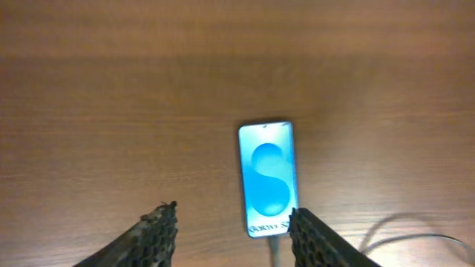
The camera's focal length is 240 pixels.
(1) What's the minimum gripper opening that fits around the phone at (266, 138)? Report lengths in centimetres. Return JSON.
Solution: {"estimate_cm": 7}
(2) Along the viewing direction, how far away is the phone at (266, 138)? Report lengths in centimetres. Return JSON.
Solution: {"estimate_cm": 33}
